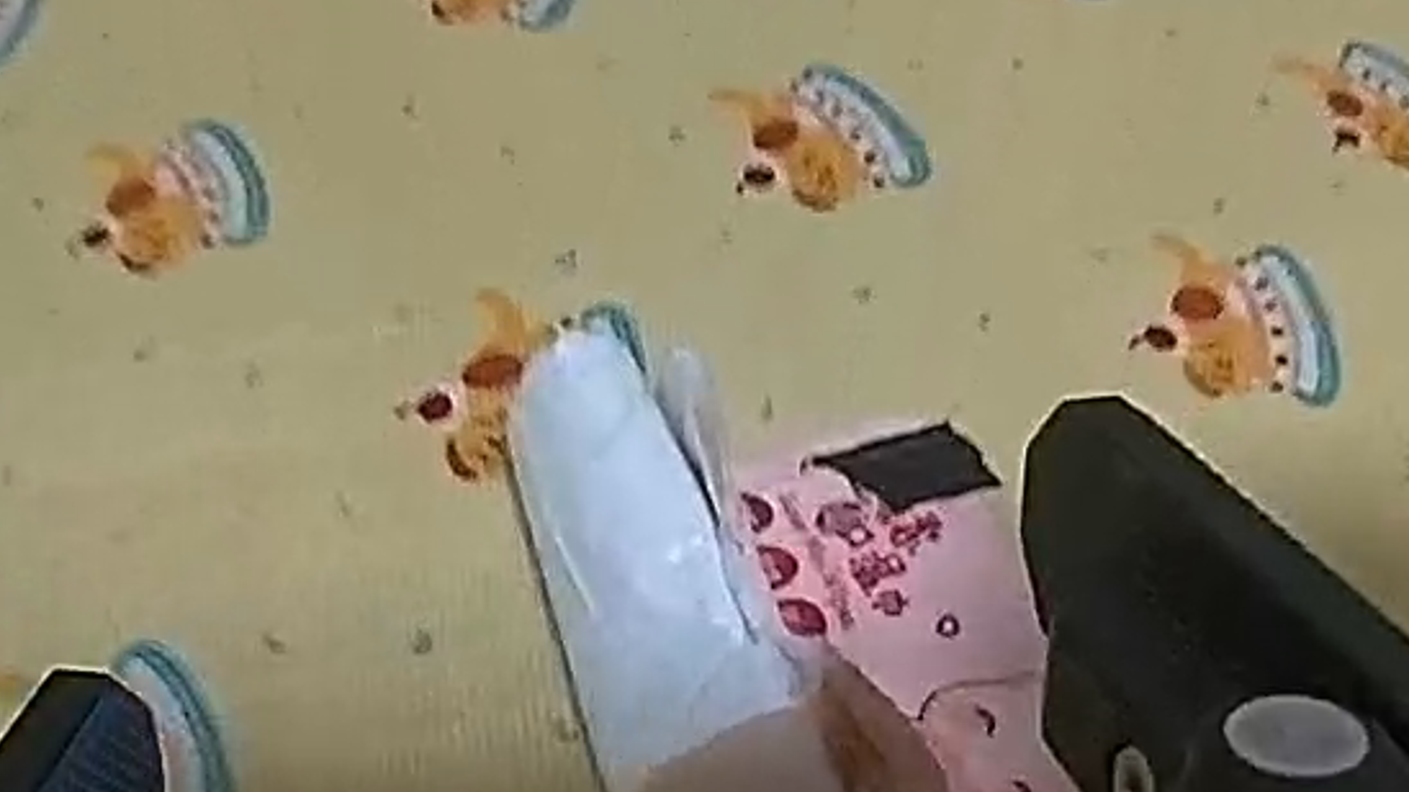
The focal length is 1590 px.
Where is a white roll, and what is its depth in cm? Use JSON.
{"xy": [638, 569], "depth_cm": 19.5}
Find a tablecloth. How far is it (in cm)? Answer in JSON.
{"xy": [937, 16], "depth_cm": 31.8}
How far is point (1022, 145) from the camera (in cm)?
29.0
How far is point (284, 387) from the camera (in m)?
0.24
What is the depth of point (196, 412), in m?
0.24
